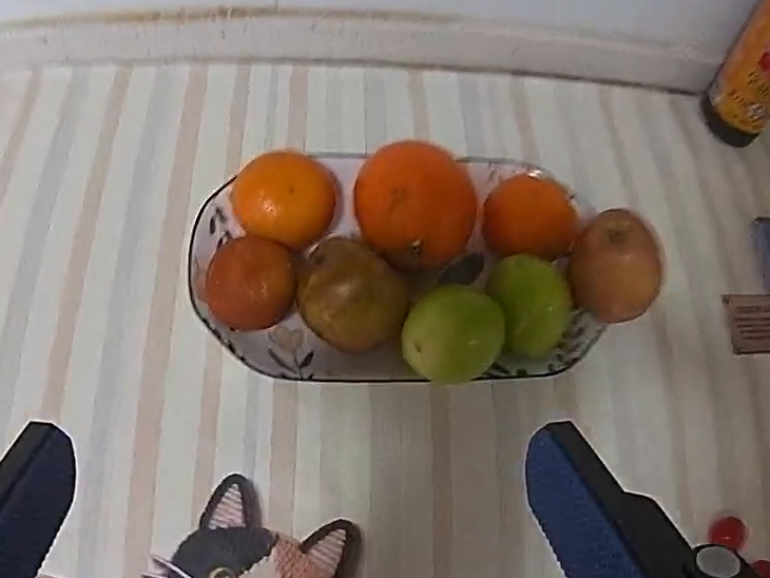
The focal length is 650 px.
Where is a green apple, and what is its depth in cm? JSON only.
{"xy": [453, 333], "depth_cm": 33.3}
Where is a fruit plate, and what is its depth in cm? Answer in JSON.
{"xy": [283, 352], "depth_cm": 38.3}
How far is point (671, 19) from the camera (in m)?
0.455
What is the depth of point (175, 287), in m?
0.417
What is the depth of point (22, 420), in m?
0.372
